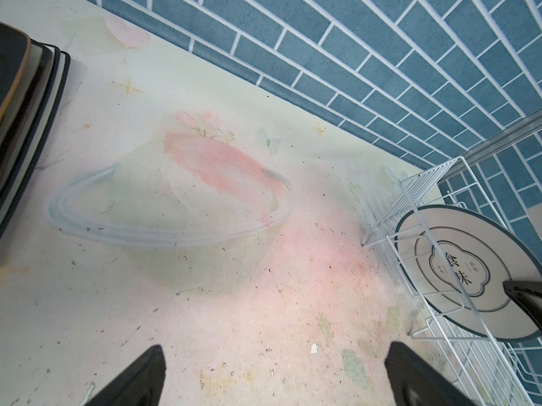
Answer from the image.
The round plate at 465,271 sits 271 mm from the camera.
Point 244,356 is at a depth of 218 mm.
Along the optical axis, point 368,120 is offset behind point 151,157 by 282 mm.
